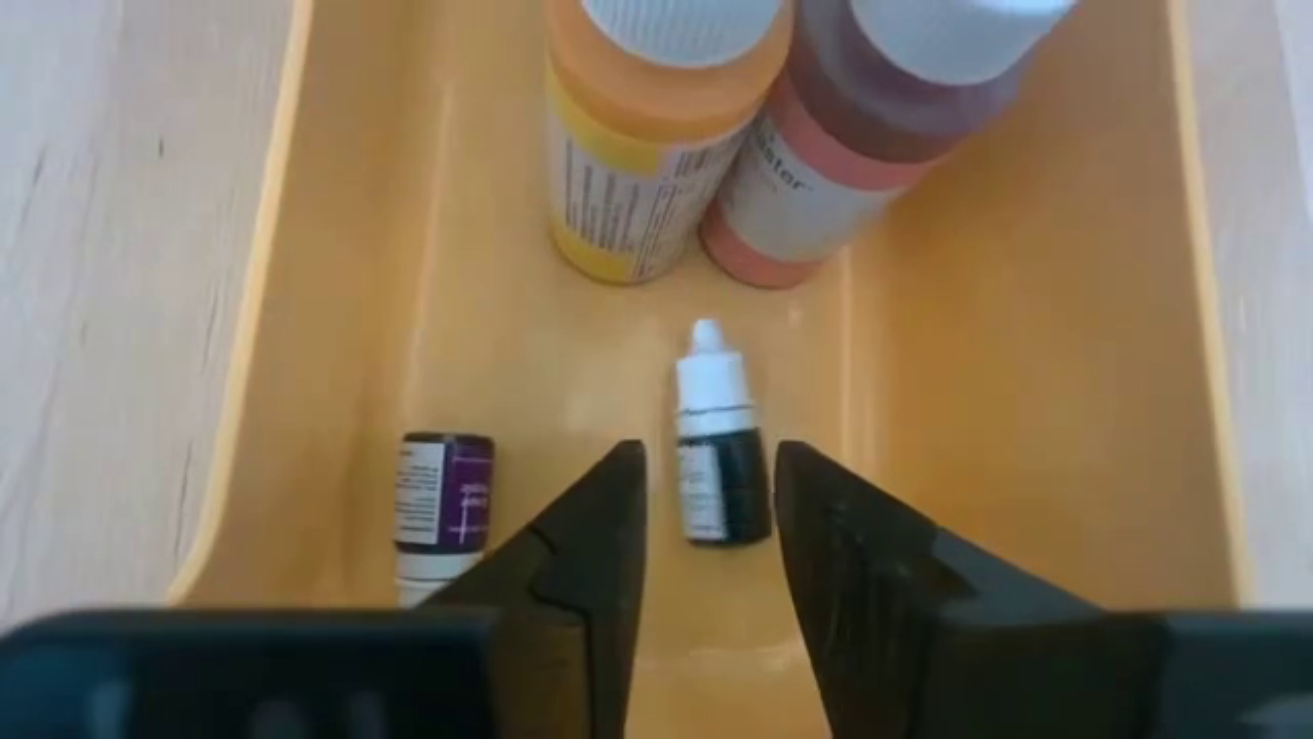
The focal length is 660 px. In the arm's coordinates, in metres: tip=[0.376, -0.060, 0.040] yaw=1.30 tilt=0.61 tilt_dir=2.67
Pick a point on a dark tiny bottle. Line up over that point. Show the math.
Dark tiny bottle: at (717, 444)
Going straight down, the gripper lands at: (683, 494)
Error right in the image: about 0.007 m
Error up in the image: about 0.010 m
Image right, in the arm's axes = (cos(yaw), sin(yaw)) = (cos(1.30), sin(1.30)) = (0.267, 0.964)
Image up, in the arm's axes = (-sin(yaw), cos(yaw)) = (-0.964, 0.267)
Move = error right * image right + error up * image up = 0.007 * (0.267, 0.964) + 0.010 * (-0.964, 0.267) = (-0.008, 0.009) m
Target = tip + move = (0.376, -0.060) + (-0.008, 0.009) = (0.368, -0.051) m
Distance to move = sqrt((-0.008)^2 + 0.009^2) = 0.012 m
Lined up to begin with (within 0.02 m)? 0.012 < 0.02, so yes
